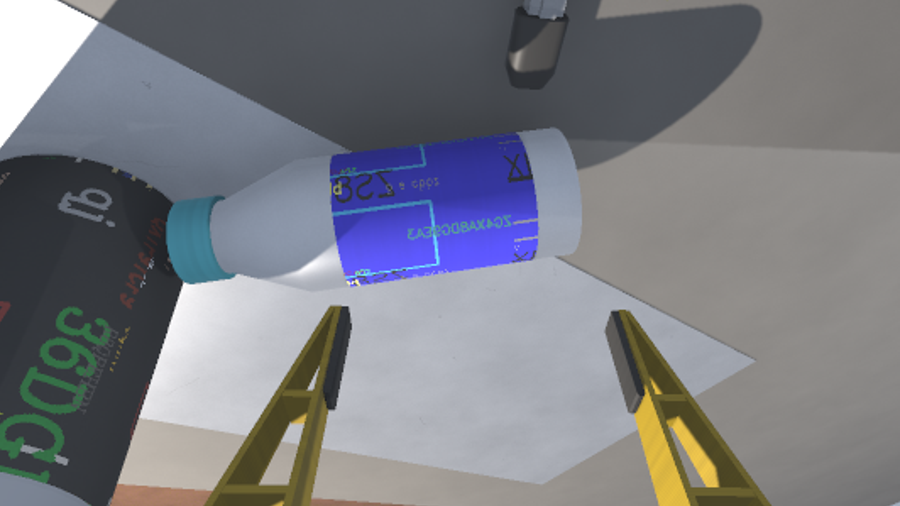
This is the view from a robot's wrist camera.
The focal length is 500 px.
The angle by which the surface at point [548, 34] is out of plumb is 89 degrees.
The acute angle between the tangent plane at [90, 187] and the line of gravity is 0 degrees.
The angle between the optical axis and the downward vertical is 47 degrees.
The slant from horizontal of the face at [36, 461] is 90 degrees.
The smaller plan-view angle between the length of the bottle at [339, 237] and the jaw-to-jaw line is 5 degrees.
